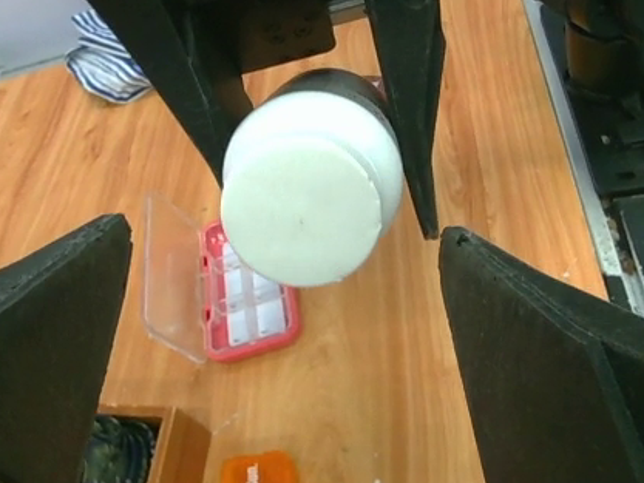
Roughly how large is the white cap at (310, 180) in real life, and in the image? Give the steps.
True size: about 5.1 cm
Edges: (253, 267), (360, 107)
Size in pixels = sqrt((360 - 253)^2 + (267 - 107)^2) = 192 px
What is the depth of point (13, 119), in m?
0.717
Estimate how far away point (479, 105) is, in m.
0.468
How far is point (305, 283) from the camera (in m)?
0.151
